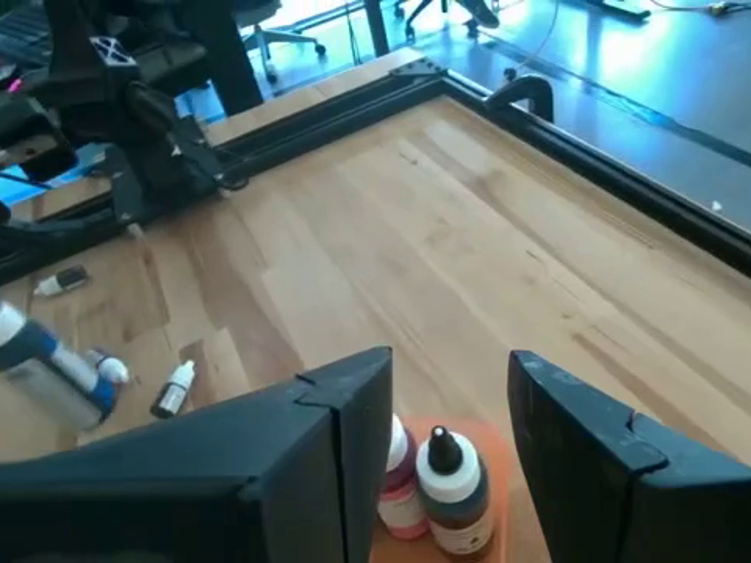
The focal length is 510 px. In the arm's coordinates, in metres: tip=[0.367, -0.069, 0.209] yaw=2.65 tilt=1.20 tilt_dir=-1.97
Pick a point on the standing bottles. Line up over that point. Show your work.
Standing bottles: pixel (434, 476)
Spot straight below the gripper: below the picture
Error right in the picture ≈ -0.028 m
Error up in the picture ≈ 0.037 m
Picture right, in the arm's axes = (cos(yaw), sin(yaw)) = (cos(2.65), sin(2.65)) = (-0.882, 0.472)
Picture up, in the arm's axes = (-sin(yaw), cos(yaw)) = (-0.472, -0.882)
Move = error right × picture right + error up × picture up = -0.028 × (-0.882, 0.472) + 0.037 × (-0.472, -0.882) = (0.007, -0.046) m
Target = tip + move = (0.367, -0.069) + (0.007, -0.046) = (0.374, -0.115) m
Distance to move = √(0.007² + (-0.046)²) = 0.047 m
Already lined up (within 0.02 m)? 0.047 ≥ 0.02, so no
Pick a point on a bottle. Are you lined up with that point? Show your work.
Bottle: pixel (47, 368)
Spot straight below the gripper: below the picture
Error right in the picture ≈ -0.254 m
Error up in the picture ≈ 0.116 m
Picture right, in the arm's axes = (cos(yaw), sin(yaw)) = (cos(2.65), sin(2.65)) = (-0.882, 0.472)
Picture up, in the arm's axes = (-sin(yaw), cos(yaw)) = (-0.472, -0.882)
Move = error right × picture right + error up × picture up = -0.254 × (-0.882, 0.472) + 0.116 × (-0.472, -0.882) = (0.169, -0.222) m
Target = tip + move = (0.367, -0.069) + (0.169, -0.222) = (0.536, -0.291) m
Distance to move = √(0.169² + (-0.222)²) = 0.279 m
Lined up (within 0.02 m)? 0.279 ≥ 0.02, so no
